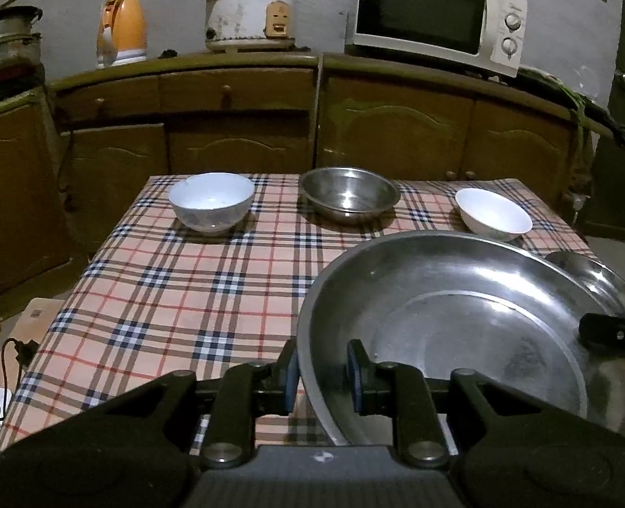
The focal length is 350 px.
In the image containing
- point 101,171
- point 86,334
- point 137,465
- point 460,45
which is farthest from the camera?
point 101,171

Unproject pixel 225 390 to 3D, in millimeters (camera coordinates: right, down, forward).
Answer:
(-23, 36, 85)

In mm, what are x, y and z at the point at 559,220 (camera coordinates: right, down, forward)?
(559, -84, 639)

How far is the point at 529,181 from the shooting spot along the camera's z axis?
0.829m

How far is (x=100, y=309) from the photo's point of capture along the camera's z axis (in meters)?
0.355

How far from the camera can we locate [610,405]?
0.130m

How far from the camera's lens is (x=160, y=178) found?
669mm

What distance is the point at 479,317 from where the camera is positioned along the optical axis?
0.680ft

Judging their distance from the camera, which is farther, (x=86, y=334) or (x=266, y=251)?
(x=266, y=251)

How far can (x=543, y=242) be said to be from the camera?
0.553m

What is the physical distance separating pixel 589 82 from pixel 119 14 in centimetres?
162.9

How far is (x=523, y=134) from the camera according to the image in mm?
757

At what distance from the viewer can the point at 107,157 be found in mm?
815

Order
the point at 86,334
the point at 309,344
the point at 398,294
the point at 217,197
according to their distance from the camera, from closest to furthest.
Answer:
1. the point at 309,344
2. the point at 398,294
3. the point at 86,334
4. the point at 217,197

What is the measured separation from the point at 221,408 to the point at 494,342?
18.1cm

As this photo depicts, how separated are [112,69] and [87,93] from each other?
0.332 feet

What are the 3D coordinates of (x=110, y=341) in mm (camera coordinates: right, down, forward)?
(-223, 93, 325)

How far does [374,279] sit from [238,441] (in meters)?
0.159

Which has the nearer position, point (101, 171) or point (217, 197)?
point (217, 197)

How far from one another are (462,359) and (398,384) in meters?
0.118

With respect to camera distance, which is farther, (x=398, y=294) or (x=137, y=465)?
(x=398, y=294)

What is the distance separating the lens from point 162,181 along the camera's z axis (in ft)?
2.159

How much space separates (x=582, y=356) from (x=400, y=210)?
0.462 meters
